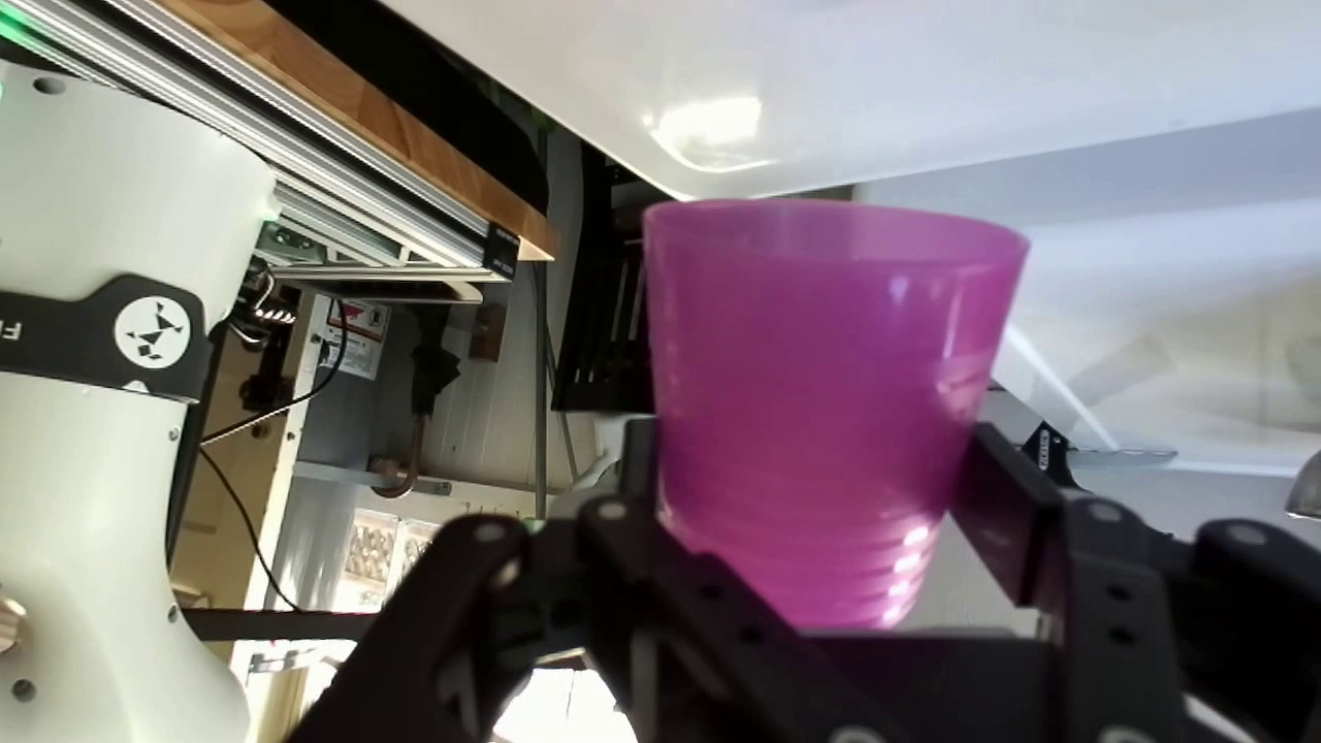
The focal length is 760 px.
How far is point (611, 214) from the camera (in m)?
1.663
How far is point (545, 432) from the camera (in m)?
1.737
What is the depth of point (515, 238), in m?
0.624
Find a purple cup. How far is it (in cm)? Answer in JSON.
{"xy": [826, 362], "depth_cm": 12.5}
